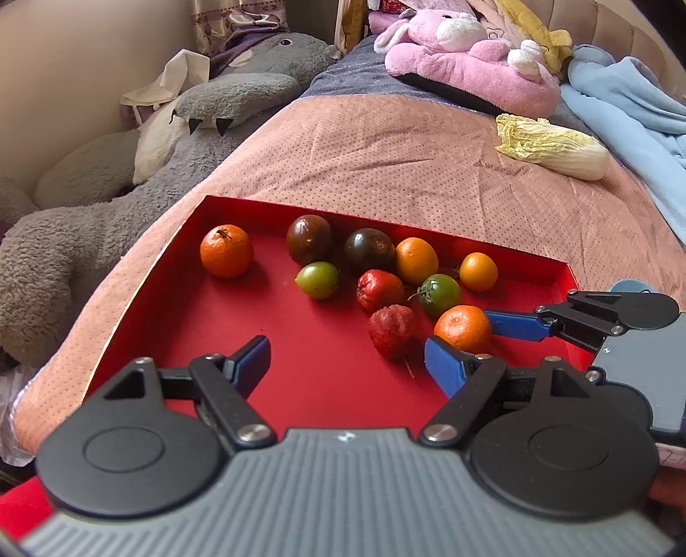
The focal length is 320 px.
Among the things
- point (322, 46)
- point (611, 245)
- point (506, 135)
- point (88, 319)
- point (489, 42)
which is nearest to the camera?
point (88, 319)

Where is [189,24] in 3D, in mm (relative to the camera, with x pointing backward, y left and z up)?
(-939, 673, 1016)

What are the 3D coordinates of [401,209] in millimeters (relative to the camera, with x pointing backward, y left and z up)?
(-305, -52, 53)

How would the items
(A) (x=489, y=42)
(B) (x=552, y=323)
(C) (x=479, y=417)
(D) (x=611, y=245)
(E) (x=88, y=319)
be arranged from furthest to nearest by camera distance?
(A) (x=489, y=42)
(D) (x=611, y=245)
(E) (x=88, y=319)
(B) (x=552, y=323)
(C) (x=479, y=417)

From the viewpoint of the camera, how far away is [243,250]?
22.1 centimetres

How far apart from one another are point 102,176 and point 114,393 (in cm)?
86.7

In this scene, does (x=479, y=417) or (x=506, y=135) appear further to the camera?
(x=506, y=135)

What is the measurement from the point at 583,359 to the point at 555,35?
118.7 cm

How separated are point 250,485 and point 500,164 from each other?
1.484ft

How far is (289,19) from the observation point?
43.66 inches

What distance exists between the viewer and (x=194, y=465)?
0.145 feet

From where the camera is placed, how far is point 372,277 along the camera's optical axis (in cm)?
21.2

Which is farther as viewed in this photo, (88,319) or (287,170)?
(287,170)

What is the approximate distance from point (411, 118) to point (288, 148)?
20.0 centimetres

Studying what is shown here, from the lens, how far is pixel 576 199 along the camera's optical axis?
1.201 feet

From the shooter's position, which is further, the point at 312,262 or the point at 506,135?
the point at 506,135

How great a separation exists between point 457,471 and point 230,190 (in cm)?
31.0

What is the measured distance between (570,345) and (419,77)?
519 millimetres

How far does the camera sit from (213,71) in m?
0.979

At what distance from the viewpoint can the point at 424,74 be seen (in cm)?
50.0

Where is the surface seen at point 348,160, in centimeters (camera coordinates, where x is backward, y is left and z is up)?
(-33.9, -0.1, 11.4)

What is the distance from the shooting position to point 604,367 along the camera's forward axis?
0.342 ft

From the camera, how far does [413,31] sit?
20.79 inches
